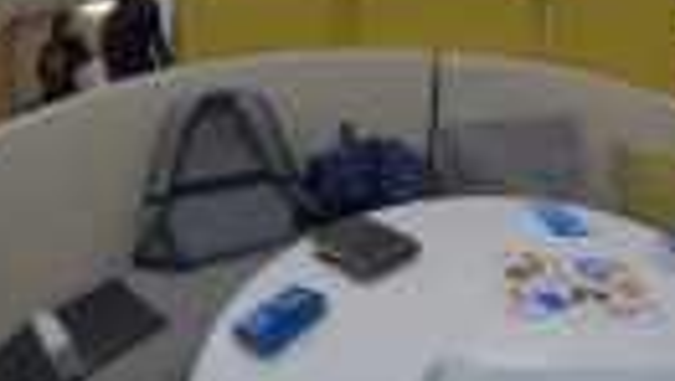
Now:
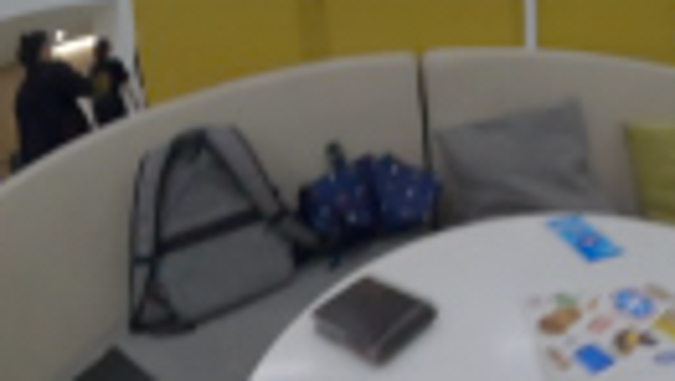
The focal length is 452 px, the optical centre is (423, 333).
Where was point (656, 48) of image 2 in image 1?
[662, 81]
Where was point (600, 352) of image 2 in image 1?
[558, 298]
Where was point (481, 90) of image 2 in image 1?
[490, 95]
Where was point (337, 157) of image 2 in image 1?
[349, 136]
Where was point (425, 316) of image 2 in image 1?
[410, 250]
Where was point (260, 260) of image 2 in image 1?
[264, 216]
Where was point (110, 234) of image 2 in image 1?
[129, 173]
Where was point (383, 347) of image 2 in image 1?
[371, 266]
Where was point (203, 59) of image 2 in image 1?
[239, 30]
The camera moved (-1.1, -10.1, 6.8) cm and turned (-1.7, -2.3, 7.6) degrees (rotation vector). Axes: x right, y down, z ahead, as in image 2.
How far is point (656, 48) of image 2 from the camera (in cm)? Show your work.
In image 1: (662, 81)
Lens distortion: too large to triangulate
Estimated depth: about 115.9 cm
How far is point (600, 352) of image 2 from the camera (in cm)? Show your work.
In image 1: (558, 298)
Lens distortion: too large to triangulate
Estimated depth: about 45.3 cm
